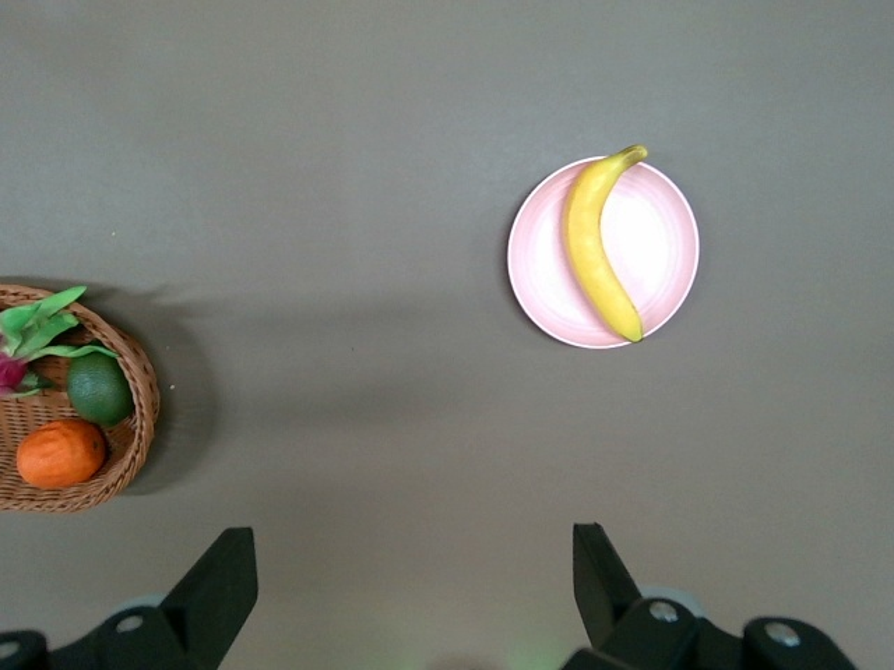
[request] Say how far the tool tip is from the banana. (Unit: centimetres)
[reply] ~42.3 cm.
